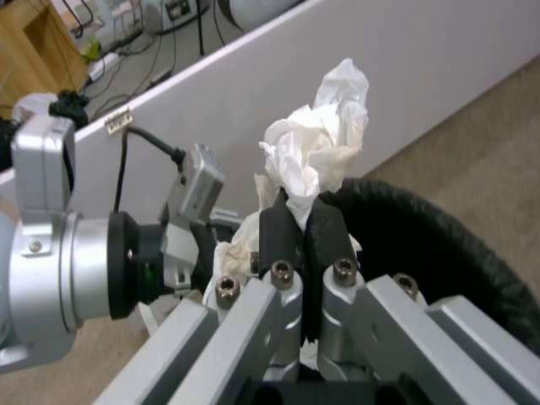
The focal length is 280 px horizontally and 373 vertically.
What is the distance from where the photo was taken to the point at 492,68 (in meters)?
0.818

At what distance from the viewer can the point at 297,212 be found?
0.385ft

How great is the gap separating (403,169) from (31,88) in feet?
6.690

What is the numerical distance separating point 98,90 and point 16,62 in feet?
1.311

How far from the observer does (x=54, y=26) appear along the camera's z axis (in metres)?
1.927

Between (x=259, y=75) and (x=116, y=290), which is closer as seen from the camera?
(x=116, y=290)

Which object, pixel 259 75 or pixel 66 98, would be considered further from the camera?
pixel 66 98

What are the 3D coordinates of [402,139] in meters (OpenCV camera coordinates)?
(0.385, -0.142, 0.796)

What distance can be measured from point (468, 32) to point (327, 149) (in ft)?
2.765

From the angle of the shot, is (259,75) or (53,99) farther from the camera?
(53,99)

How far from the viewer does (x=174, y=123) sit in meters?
0.512

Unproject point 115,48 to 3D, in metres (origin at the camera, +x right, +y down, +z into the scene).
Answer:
(-1.245, -0.929, 2.143)

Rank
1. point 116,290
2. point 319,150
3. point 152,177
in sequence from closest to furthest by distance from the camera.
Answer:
point 319,150 → point 116,290 → point 152,177

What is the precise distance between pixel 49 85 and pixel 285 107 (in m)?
1.796

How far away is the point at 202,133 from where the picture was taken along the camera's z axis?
543 mm

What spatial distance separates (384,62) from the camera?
0.651 metres

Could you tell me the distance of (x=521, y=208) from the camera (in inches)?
25.19

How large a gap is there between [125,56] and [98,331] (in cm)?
180.2

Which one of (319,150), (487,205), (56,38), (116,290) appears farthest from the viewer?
(56,38)

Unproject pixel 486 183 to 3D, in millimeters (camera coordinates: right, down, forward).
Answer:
(558, -41, 701)

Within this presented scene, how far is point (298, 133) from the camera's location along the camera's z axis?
0.119 m

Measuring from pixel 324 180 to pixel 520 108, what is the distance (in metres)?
1.006

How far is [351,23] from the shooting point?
1.886 feet
